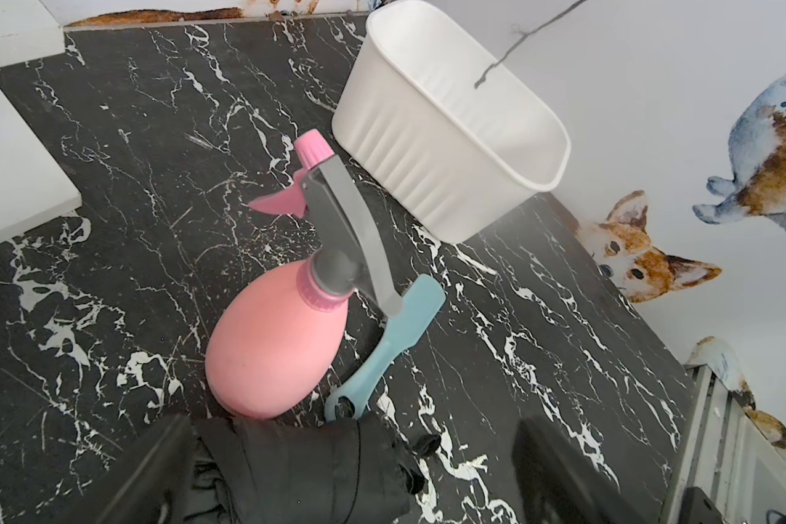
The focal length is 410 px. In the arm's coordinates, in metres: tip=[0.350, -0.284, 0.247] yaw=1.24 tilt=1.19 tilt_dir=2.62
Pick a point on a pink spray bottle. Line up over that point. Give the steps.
Pink spray bottle: at (276, 337)
Where the gripper would land: (213, 509)
Gap right in the image ≈ 0.010 m
Gap up in the image ≈ 0.071 m
Image right, in the arm's axes = (cos(yaw), sin(yaw)) = (cos(1.24), sin(1.24)) = (0.325, 0.946)
Image up, in the arm's axes = (-sin(yaw), cos(yaw)) = (-0.946, 0.325)
Move = gap right · image right + gap up · image up = 0.010 · (0.325, 0.946) + 0.071 · (-0.946, 0.325) = (-0.064, 0.033) m
New position = tip + move = (0.350, -0.284) + (-0.064, 0.033) = (0.286, -0.251) m
Distance to move = √((-0.064)² + 0.033²) = 0.072 m
Already lined up (within 0.02 m)? 0.072 ≥ 0.02, so no
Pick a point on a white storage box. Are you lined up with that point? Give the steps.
White storage box: at (461, 147)
Where the gripper would land: (213, 509)
Gap right in the image ≈ 0.158 m
Gap up in the image ≈ 0.261 m
Image right, in the arm's axes = (cos(yaw), sin(yaw)) = (cos(1.24), sin(1.24)) = (0.325, 0.946)
Image up, in the arm's axes = (-sin(yaw), cos(yaw)) = (-0.946, 0.325)
Move = gap right · image right + gap up · image up = 0.158 · (0.325, 0.946) + 0.261 · (-0.946, 0.325) = (-0.196, 0.234) m
New position = tip + move = (0.350, -0.284) + (-0.196, 0.234) = (0.154, -0.050) m
Distance to move = √((-0.196)² + 0.234²) = 0.305 m
Lined up (within 0.02 m)? 0.305 ≥ 0.02, so no
